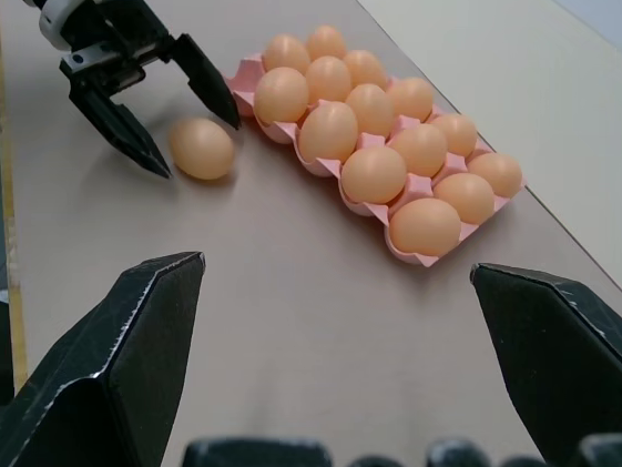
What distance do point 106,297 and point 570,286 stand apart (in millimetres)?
77

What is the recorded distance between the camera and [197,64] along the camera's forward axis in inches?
12.57

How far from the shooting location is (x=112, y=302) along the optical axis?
0.225ft

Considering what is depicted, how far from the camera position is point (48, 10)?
0.268 meters

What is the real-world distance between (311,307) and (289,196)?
9.1cm

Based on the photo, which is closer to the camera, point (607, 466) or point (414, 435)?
point (607, 466)

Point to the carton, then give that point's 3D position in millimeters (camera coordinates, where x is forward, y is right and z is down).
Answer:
[404, 255], at (273, 58, 14)

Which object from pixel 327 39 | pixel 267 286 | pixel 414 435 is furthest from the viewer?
pixel 327 39

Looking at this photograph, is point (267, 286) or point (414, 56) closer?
point (267, 286)

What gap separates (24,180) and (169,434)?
26.6 cm

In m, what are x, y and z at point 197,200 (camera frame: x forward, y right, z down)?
(0.294, -0.075, -0.022)

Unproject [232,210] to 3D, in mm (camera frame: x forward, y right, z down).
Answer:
(295, -53, -16)

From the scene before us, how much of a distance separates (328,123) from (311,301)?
0.121 m

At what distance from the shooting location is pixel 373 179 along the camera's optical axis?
27.6cm

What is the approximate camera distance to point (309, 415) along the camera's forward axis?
216mm

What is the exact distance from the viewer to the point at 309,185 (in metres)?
0.326

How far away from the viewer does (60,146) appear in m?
0.303

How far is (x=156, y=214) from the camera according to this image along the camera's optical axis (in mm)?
280
